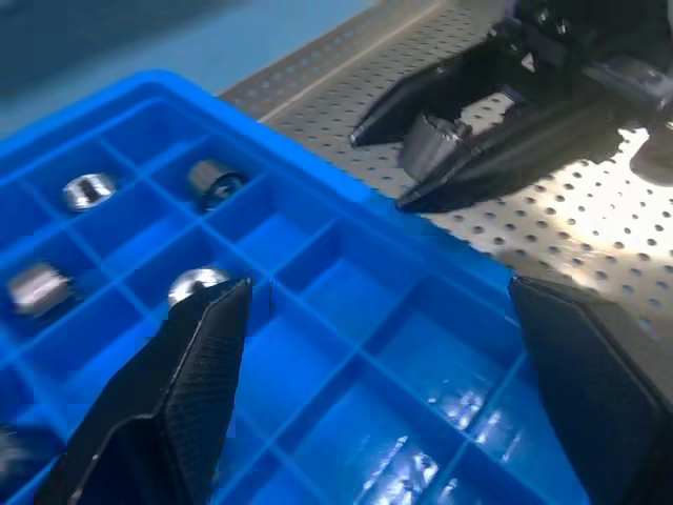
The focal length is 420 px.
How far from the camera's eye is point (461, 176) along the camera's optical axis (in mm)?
137

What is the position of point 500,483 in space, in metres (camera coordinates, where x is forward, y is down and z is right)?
(0.154, 0.087, 0.062)

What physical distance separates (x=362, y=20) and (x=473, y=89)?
0.901 feet

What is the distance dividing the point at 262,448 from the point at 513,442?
0.108 metres

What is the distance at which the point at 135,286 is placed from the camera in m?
0.211

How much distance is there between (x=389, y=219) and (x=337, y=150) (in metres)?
0.151

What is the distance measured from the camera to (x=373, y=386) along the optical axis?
7.42 inches

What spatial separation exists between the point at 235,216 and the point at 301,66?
196 millimetres

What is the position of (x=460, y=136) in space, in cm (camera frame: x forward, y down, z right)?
(15.2, -4.4, 4.6)

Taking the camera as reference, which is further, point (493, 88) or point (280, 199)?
point (280, 199)

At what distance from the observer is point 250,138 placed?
240 millimetres

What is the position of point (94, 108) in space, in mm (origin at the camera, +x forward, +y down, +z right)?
(257, -93, -153)

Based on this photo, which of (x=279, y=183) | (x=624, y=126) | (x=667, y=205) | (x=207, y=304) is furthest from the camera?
(x=667, y=205)

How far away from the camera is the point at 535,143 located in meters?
0.135

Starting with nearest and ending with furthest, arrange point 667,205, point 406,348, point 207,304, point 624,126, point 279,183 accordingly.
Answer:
point 207,304
point 624,126
point 406,348
point 279,183
point 667,205

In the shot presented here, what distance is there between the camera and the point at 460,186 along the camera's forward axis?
0.139 m

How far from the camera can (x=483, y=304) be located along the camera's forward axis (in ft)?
0.594

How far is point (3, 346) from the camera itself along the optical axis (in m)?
0.197

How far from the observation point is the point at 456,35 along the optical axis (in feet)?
1.455

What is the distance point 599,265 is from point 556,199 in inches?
2.30

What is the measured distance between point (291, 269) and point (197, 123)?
133 mm

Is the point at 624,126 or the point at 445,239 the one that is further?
the point at 445,239

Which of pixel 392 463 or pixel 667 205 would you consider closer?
pixel 392 463
